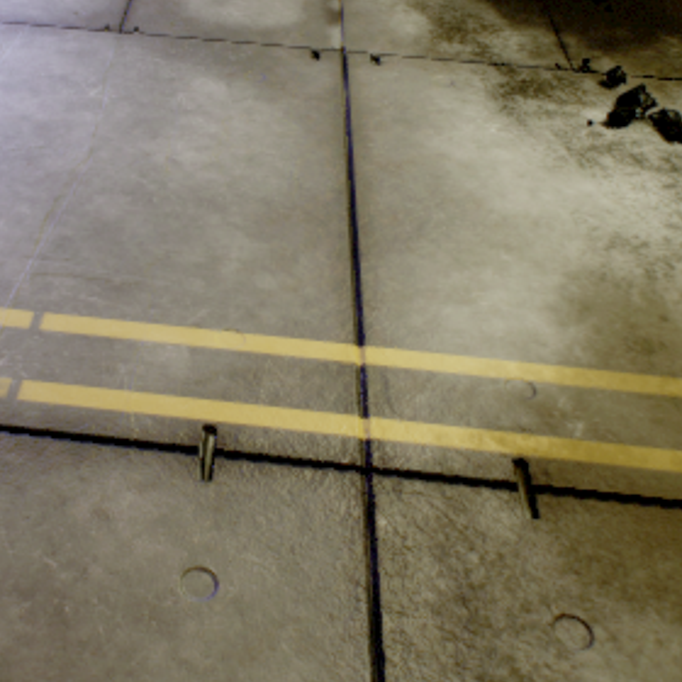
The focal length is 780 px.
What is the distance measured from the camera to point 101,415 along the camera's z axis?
1.55m

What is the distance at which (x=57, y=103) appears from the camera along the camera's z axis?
211 cm

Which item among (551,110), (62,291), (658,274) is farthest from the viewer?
(551,110)

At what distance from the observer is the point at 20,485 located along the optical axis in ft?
4.72

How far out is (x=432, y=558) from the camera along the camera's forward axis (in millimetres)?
1520

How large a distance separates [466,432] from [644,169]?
1099 mm

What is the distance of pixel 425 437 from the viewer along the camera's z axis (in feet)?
5.47

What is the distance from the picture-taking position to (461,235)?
2042mm

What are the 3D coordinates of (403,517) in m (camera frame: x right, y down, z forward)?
(0.10, 0.31, 1.55)

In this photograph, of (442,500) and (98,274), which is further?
(98,274)

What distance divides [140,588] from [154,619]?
0.06m

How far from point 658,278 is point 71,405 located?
142 centimetres

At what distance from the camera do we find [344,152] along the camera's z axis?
7.14 ft

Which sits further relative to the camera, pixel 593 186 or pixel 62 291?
pixel 593 186

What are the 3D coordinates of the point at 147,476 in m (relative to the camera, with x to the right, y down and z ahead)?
(-0.37, 0.25, 1.50)

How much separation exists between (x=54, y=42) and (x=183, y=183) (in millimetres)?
808

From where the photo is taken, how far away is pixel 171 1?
8.37ft

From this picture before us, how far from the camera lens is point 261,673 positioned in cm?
135

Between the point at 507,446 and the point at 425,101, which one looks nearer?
the point at 507,446

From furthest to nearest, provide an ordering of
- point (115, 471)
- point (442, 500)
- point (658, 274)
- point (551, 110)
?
point (551, 110) > point (658, 274) > point (442, 500) > point (115, 471)

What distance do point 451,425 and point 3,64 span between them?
1.69m

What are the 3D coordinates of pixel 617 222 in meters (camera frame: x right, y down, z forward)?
(0.70, -0.33, 2.16)

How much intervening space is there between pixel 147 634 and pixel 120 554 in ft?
0.46
